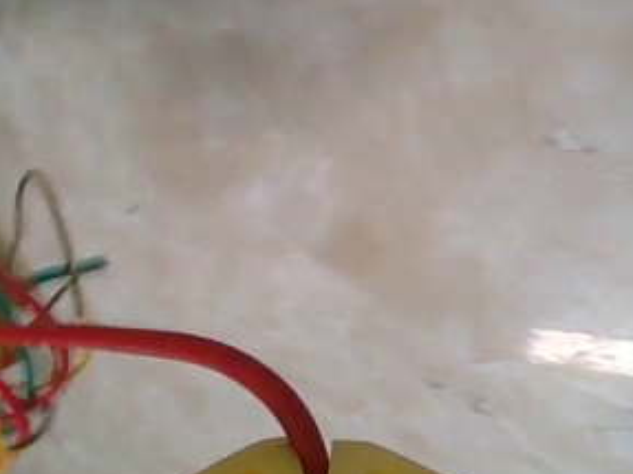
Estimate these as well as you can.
> From where this photo was taken, how far away is pixel (117, 31) in inches?
Approximately 11.9 inches.
> How far back from the lens is pixel (462, 131) in inches?
Approximately 8.7 inches.
> depth from camera for pixel (413, 51)
Give it in inches.
Approximately 8.8 inches.
> quick check: pixel (314, 309) or pixel (137, 278) closer to cam?
Pixel (314, 309).
> From the camera's viewpoint, is pixel (292, 111) closer in than pixel (166, 106)?
Yes.
> Between pixel (462, 131) and pixel (292, 111), how far is it in inches?
Approximately 2.3 inches.
